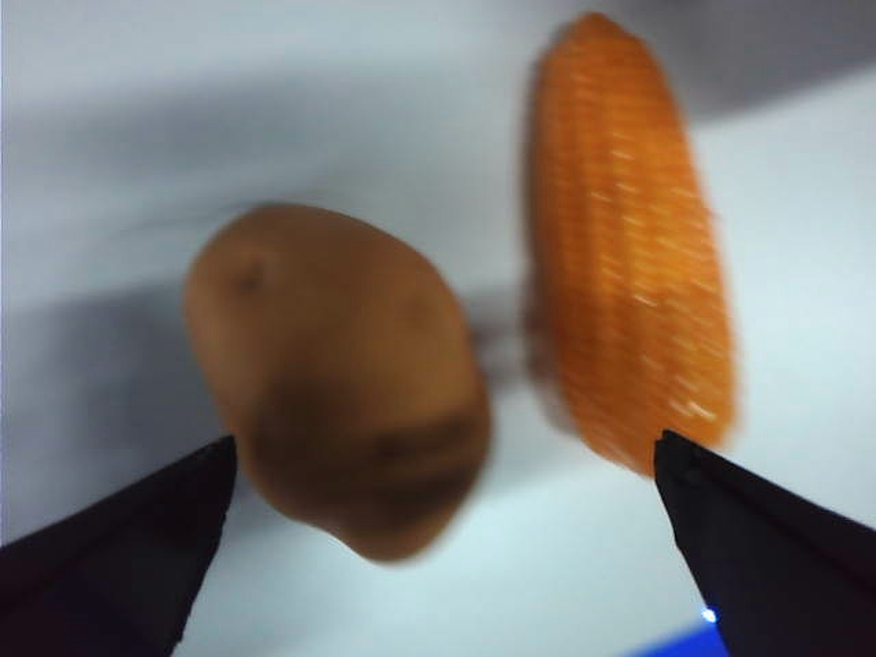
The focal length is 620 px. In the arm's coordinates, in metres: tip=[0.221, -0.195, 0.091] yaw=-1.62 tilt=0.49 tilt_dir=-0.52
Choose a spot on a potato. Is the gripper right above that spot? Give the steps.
Potato: pixel (344, 377)
Where the gripper would land: (428, 444)
Gap right in the image ~ -0.021 m
Gap up in the image ~ 0.017 m
Image right, in the arm's axes = (cos(yaw), sin(yaw)) = (cos(-1.62), sin(-1.62)) = (-0.049, -0.999)
Image up, in the arm's axes = (-sin(yaw), cos(yaw)) = (0.999, -0.049)
Move = gap right * image right + gap up * image up = -0.021 * (-0.049, -0.999) + 0.017 * (0.999, -0.049) = (0.018, 0.020) m
Target = tip + move = (0.221, -0.195) + (0.018, 0.020) = (0.239, -0.175) m
Length of the move = sqrt(0.018**2 + 0.020**2) = 0.027 m
Lined up (within 0.02 m)? 0.027 >= 0.02, so no
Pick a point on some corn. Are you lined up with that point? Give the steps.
Corn: pixel (631, 274)
Where the gripper would land: (428, 444)
Gap right in the image ~ 0.062 m
Gap up in the image ~ 0.045 m
Image right, in the arm's axes = (cos(yaw), sin(yaw)) = (cos(-1.62), sin(-1.62)) = (-0.049, -0.999)
Image up, in the arm's axes = (-sin(yaw), cos(yaw)) = (0.999, -0.049)
Move = gap right * image right + gap up * image up = 0.062 * (-0.049, -0.999) + 0.045 * (0.999, -0.049) = (0.042, -0.064) m
Target = tip + move = (0.221, -0.195) + (0.042, -0.064) = (0.263, -0.259) m
Length of the move = sqrt(0.042**2 + (-0.064)**2) = 0.077 m
Lined up (within 0.02 m)? 0.077 >= 0.02, so no
